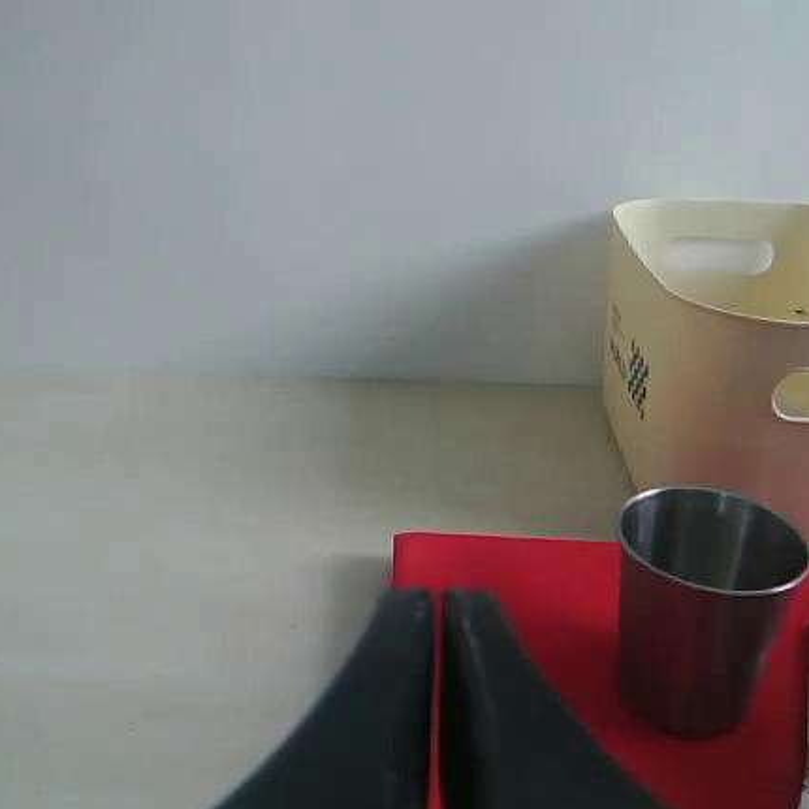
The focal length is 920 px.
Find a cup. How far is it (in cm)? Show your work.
Pixel: (713, 565)
Opposite edges: (716, 490), (716, 734)
Size in the image = 734 - 490 = 244 px
Actual size ≈ 10.5 cm
Distance = focal length × actual size / size in the image = 920 × 10.5 / 244 = 39.6 cm
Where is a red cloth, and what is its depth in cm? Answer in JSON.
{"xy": [734, 785], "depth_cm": 36.1}
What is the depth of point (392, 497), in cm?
55.9
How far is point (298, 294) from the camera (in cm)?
68.0
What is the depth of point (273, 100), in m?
0.620
